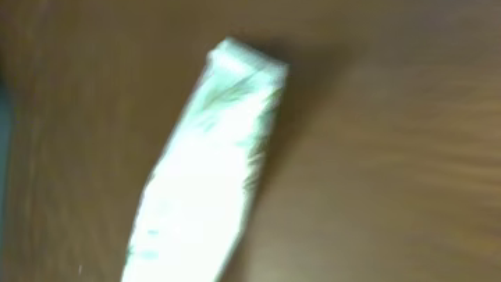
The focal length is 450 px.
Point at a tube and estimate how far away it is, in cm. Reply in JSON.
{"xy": [192, 211], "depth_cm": 27.9}
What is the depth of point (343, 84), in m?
0.25
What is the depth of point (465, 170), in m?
0.22
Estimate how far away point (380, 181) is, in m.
0.24
